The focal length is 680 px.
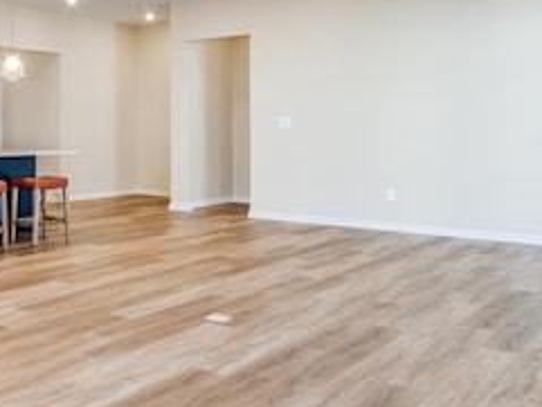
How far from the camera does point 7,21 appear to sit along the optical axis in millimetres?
8519

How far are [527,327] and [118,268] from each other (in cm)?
271

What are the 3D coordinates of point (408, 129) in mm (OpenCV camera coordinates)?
(1363, -813, 7734)

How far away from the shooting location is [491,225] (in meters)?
7.44

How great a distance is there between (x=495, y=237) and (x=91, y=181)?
5.57 meters

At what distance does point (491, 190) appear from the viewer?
7.41m

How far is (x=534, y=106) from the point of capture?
23.4ft

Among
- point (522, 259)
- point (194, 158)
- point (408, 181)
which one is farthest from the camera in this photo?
point (194, 158)

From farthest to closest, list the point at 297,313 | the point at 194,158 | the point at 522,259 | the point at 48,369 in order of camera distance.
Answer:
the point at 194,158 → the point at 522,259 → the point at 297,313 → the point at 48,369

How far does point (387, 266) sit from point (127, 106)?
618 centimetres

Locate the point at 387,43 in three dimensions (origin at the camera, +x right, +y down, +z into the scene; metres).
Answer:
(1.19, -1.74, 7.72)

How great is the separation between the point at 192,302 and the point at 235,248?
6.71 feet

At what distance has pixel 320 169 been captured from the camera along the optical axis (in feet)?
27.1

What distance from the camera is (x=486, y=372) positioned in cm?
355

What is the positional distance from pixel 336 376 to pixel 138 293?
5.54 ft

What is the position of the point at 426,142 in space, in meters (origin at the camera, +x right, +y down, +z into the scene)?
(1.52, -0.66, 7.67)

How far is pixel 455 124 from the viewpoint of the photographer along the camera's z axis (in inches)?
295

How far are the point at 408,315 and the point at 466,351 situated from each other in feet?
2.07

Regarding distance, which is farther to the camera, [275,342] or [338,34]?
[338,34]

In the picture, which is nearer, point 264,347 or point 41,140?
point 264,347

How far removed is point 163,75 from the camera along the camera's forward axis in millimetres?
10852

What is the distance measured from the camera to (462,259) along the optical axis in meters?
6.35
